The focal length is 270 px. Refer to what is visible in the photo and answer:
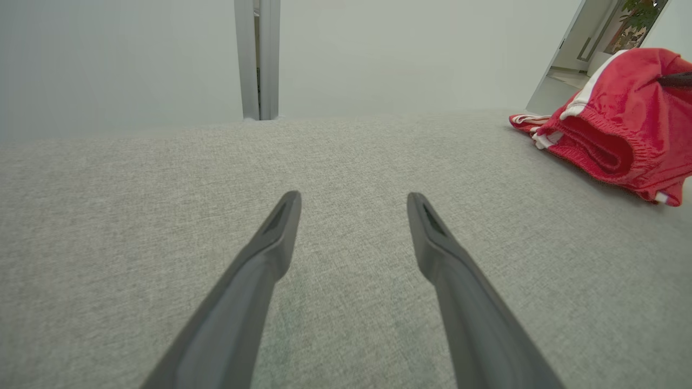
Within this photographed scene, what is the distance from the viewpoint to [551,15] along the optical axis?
77.6cm

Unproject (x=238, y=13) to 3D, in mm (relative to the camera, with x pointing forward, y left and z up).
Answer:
(457, 187, 304)

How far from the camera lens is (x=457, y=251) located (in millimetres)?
77

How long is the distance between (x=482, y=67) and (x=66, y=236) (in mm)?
940

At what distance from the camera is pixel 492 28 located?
713 mm

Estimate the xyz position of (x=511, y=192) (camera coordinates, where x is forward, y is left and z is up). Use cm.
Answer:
(22.8, -14.5, -0.6)

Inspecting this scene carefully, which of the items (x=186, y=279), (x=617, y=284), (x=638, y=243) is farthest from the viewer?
(x=638, y=243)

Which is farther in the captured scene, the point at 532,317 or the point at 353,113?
the point at 353,113

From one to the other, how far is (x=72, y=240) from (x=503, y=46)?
99.1 centimetres

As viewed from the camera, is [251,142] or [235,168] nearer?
[235,168]

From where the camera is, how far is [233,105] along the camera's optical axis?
54.2cm

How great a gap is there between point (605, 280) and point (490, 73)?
81.9cm

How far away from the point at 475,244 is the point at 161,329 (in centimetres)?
17.2

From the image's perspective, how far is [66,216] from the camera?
13.9cm

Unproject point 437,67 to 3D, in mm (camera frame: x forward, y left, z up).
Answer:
(711, -251, 321)

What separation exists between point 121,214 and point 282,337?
11.7cm

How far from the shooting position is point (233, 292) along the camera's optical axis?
0.065m

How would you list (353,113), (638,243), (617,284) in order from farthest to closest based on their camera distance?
(353,113) > (638,243) > (617,284)

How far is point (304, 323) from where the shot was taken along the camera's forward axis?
0.114 meters

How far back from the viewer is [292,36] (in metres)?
0.516

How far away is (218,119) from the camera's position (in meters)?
0.543

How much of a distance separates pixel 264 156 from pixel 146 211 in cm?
9.2

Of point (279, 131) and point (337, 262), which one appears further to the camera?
point (279, 131)
